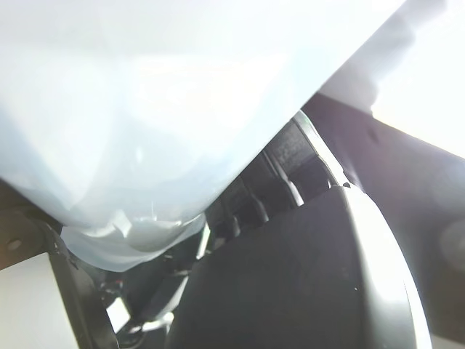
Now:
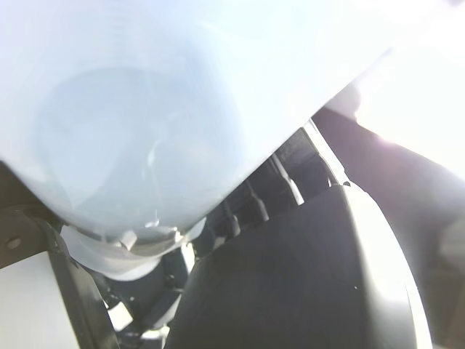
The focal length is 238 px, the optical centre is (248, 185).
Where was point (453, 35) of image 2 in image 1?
out of view
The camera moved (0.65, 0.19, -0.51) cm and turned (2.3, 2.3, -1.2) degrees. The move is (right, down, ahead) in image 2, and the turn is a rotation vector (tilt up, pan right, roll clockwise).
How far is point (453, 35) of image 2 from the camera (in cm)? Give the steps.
In image 1: out of view, so can't triangulate
Depth ≈ 30.1 cm
